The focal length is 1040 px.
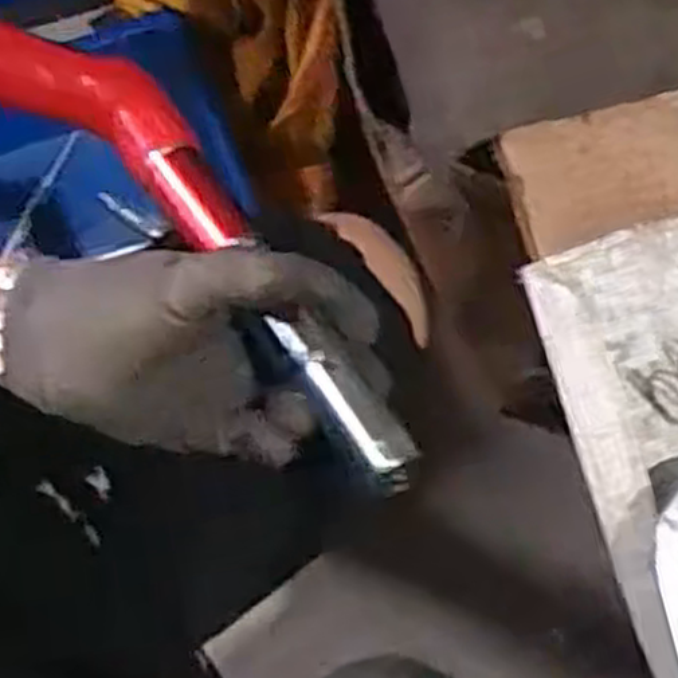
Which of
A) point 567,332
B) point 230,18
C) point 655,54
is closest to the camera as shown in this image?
point 567,332

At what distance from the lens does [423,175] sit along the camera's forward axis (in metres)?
0.70

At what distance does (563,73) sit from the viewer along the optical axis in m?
0.45

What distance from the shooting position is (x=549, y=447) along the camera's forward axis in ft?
3.20

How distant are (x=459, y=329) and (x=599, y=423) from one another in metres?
0.48

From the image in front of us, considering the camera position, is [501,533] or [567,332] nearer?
[567,332]

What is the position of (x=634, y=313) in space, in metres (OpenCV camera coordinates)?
(0.122, -0.011, 0.423)

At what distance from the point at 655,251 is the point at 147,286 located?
0.21 metres

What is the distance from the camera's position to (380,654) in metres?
0.95

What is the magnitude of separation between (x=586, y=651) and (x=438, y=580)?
0.14 meters

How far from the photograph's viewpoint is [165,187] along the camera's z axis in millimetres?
459

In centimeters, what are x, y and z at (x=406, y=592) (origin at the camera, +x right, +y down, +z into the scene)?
(6.3, 23.2, 97.5)

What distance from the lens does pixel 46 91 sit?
1.541 feet

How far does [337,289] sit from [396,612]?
59.8cm

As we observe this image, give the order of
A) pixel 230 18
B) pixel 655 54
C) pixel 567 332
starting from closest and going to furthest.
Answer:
pixel 567 332, pixel 655 54, pixel 230 18

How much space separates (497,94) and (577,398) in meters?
0.14

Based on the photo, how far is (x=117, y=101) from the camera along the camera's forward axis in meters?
0.48

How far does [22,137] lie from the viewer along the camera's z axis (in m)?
0.99

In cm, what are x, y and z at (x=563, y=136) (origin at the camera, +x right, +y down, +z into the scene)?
(9.8, -8.9, 44.4)

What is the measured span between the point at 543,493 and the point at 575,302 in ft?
1.92

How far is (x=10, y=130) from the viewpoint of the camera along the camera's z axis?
0.99 metres

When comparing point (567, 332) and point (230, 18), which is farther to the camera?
point (230, 18)

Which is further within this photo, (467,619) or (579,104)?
(467,619)
